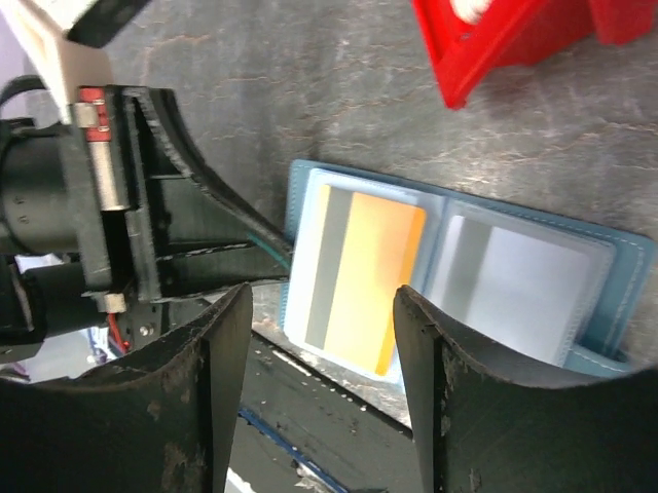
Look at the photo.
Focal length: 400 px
The real-world distance between the point at 94,410 and the tan card @ 374,277 is approximately 152 millimeters.
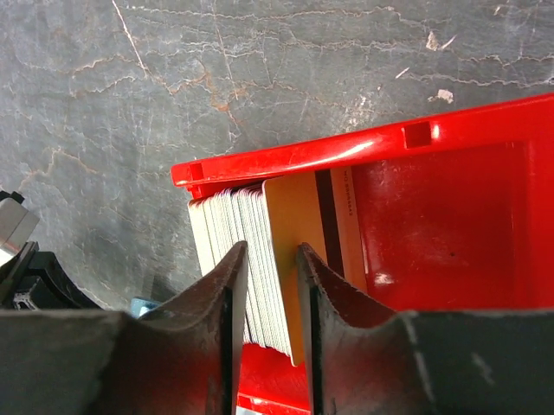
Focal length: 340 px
The real-world distance between the red bin @ 433,199 and the point at 166,245 is approximately 215 millimeters.
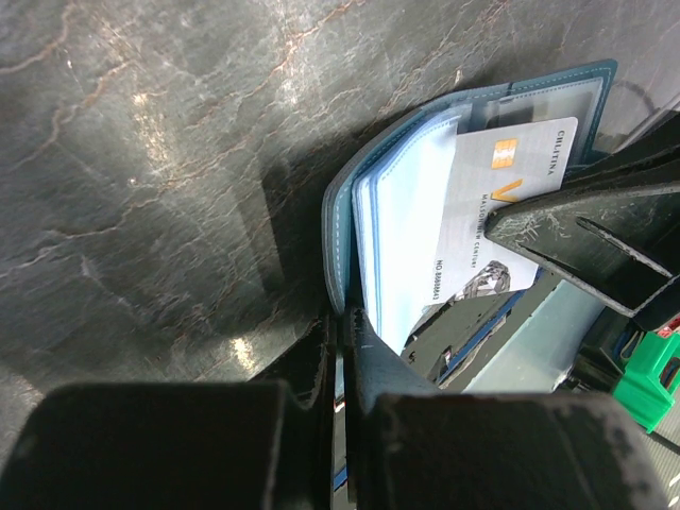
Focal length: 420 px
The real-world distance between the white credit card @ 499,201 and the point at 593,100 is approximately 58 millimeters.
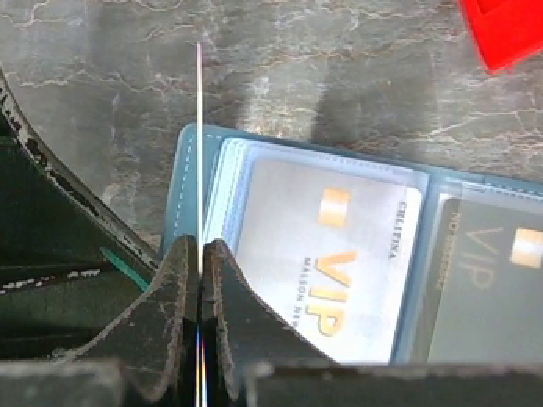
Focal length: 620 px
The real-world distance between the point at 341,38 and the point at 55,107 is approximately 117 millimeters.
